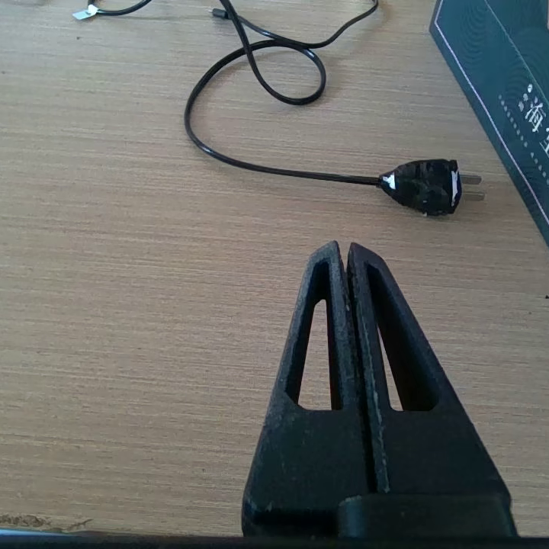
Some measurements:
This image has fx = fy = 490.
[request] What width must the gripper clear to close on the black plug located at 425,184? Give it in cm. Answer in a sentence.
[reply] The real width of the black plug located at 425,184 is roughly 3 centimeters.
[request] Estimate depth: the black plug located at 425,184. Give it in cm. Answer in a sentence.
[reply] Measured from the camera, the black plug located at 425,184 is 26 centimeters away.
